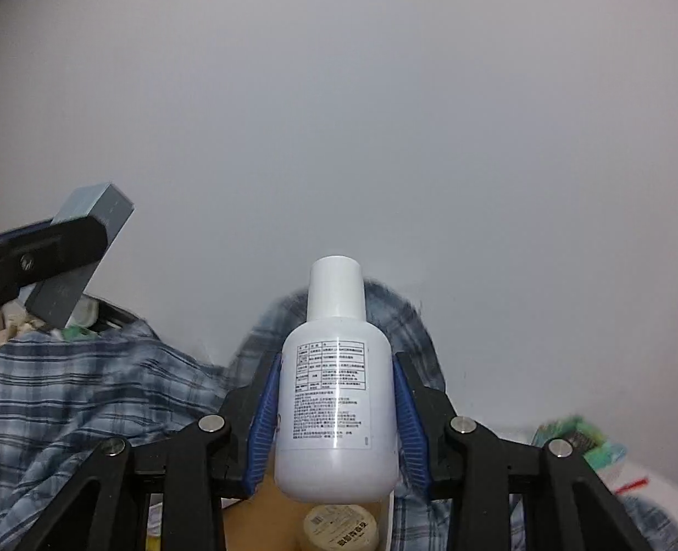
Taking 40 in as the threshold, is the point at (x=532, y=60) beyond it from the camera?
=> No.
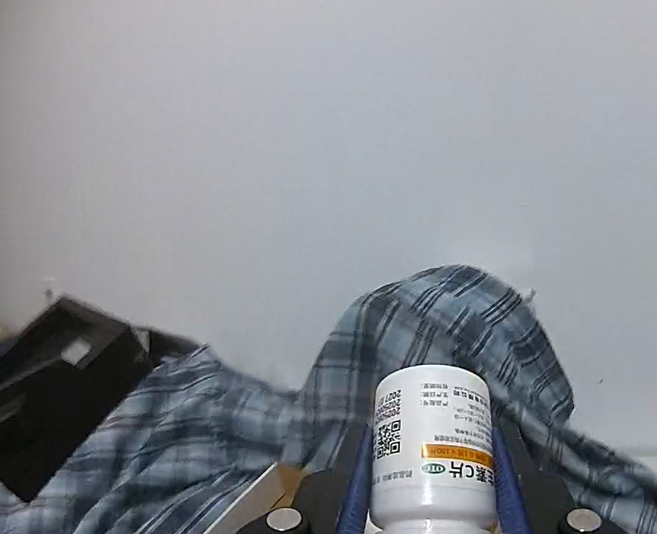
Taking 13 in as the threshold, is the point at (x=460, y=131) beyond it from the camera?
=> Yes.
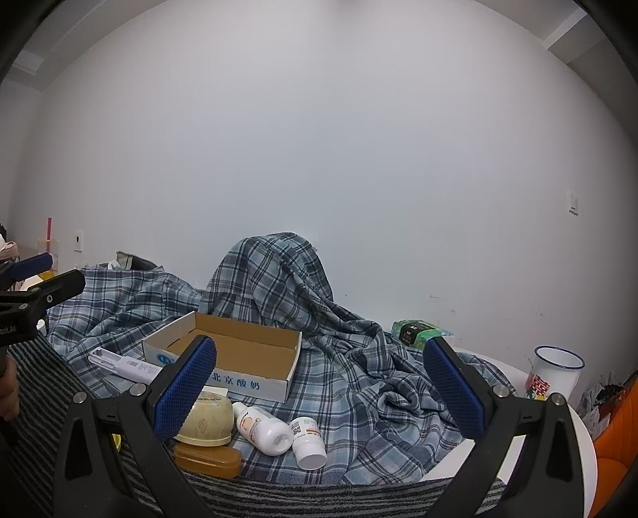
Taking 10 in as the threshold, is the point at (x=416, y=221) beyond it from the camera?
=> Yes.
